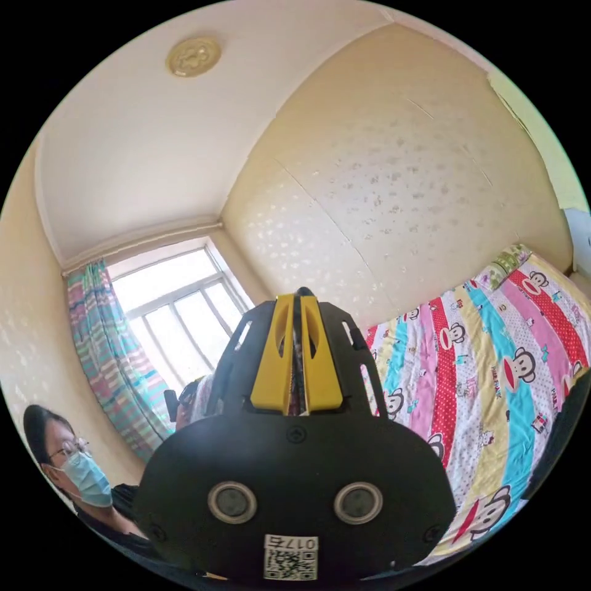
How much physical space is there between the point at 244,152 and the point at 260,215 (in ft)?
2.817

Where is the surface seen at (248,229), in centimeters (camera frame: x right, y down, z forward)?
(-64.8, -96.5, 221.2)

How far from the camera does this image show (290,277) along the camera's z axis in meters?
2.185

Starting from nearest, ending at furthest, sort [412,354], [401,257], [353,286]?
[412,354], [401,257], [353,286]

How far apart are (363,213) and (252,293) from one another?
1.724m

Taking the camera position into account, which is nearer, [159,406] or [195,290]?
[159,406]

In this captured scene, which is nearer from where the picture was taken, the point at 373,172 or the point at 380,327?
the point at 373,172

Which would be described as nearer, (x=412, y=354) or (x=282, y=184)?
(x=412, y=354)

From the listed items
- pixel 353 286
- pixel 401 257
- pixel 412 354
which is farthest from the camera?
pixel 353 286

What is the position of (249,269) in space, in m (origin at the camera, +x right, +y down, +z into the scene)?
(-0.694, -0.460, 2.497)

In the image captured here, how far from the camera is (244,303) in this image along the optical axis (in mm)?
2449

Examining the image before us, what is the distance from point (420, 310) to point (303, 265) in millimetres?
1331

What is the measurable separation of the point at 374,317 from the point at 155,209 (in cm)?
291.4

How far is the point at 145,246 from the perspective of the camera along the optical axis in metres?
1.678

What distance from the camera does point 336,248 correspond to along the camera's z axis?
65.99 inches

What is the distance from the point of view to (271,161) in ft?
5.175

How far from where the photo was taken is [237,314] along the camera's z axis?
238.2 centimetres

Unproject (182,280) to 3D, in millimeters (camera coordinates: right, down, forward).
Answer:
(-1562, -274, 2084)

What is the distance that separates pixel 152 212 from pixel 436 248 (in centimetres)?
307.4

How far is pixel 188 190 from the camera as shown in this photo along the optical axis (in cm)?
164.7

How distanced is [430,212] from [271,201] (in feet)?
5.415

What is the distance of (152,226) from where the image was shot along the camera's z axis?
5.676ft

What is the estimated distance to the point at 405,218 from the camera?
1185 mm
